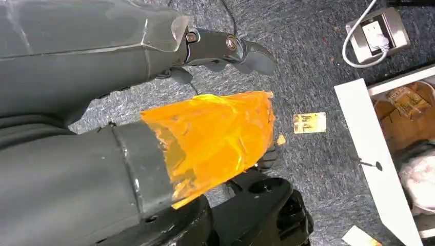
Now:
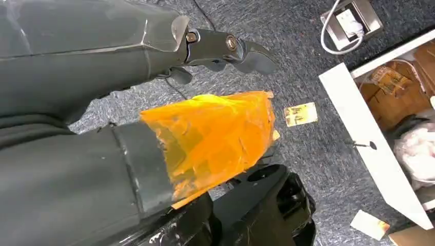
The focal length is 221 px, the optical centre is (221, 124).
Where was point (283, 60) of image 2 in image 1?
[300, 66]
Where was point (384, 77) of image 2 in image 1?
[402, 97]
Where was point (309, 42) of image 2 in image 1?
[329, 50]
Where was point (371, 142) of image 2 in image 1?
[377, 163]
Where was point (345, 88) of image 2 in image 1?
[360, 103]
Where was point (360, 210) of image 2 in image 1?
[354, 226]
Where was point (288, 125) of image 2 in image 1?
[295, 132]
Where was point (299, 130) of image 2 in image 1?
[305, 138]
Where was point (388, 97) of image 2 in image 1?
[403, 118]
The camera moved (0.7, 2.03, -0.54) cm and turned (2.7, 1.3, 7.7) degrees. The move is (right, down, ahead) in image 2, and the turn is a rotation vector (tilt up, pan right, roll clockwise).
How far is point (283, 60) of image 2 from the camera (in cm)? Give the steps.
Match in image 1: (300, 66)
Lens distortion: small
With the camera's turn undone = (300, 66) rotated by (-2.7, -1.3, -7.7) degrees = (286, 68)
Parallax in y = 68 - 60 = 8 px, too small to triangulate
Depth ≈ 60.4 cm
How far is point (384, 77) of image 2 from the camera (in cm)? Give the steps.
Match in image 1: (402, 97)
Lens distortion: small
With the camera's turn undone = (402, 97) rotated by (-2.7, -1.3, -7.7) degrees = (388, 85)
Parallax in y = 85 - 77 = 8 px, too small to triangulate
Depth ≈ 53.9 cm
